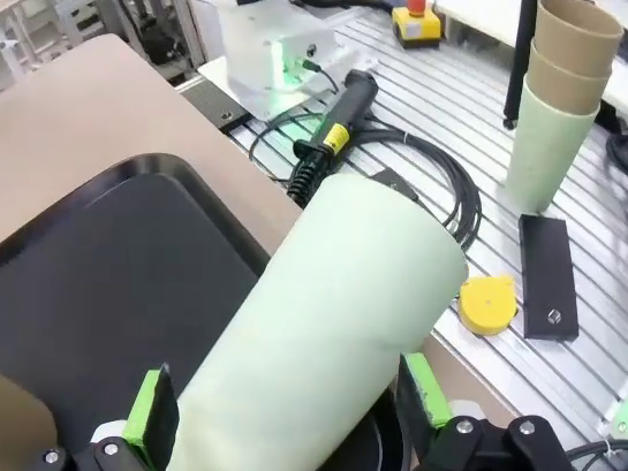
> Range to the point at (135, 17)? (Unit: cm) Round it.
198
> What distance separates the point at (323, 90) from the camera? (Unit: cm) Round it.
60
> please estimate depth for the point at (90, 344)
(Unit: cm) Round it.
25
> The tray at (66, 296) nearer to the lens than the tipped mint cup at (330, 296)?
no
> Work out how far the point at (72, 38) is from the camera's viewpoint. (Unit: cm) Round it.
147
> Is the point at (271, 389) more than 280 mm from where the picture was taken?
no
